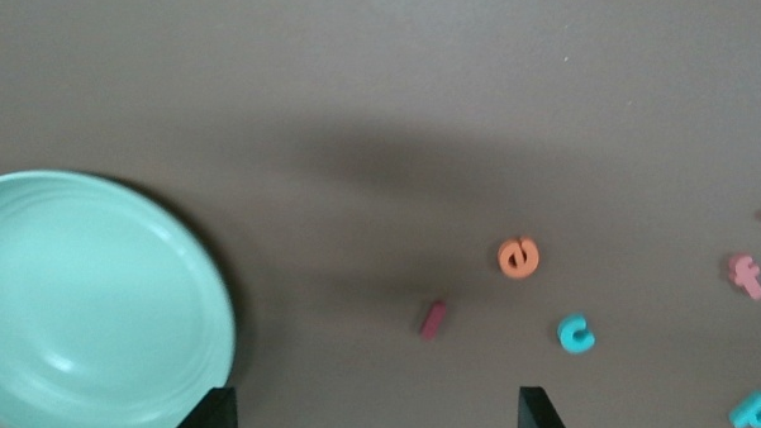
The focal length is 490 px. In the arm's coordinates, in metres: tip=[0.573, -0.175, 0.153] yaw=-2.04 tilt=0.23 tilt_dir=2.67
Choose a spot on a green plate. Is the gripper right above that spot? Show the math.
Green plate: pixel (117, 314)
Going straight down, the gripper lands at: (392, 230)
Gap right in the picture ≈ -0.187 m
Gap up in the picture ≈ -0.053 m
Picture right, in the arm's axes = (cos(yaw), sin(yaw)) = (cos(-2.04), sin(-2.04)) = (-0.452, -0.892)
Picture up, in the arm's axes = (-sin(yaw), cos(yaw)) = (0.892, -0.452)
Move = gap right × picture right + gap up × picture up = -0.187 × (-0.452, -0.892) + (-0.053) × (0.892, -0.452) = (0.037, 0.191) m
Goal = tip + move = (0.573, -0.175) + (0.037, 0.191) = (0.610, 0.016) m
Length of the move = √(0.037² + 0.191²) = 0.195 m
Lined up (within 0.02 m)? 0.195 ≥ 0.02, so no
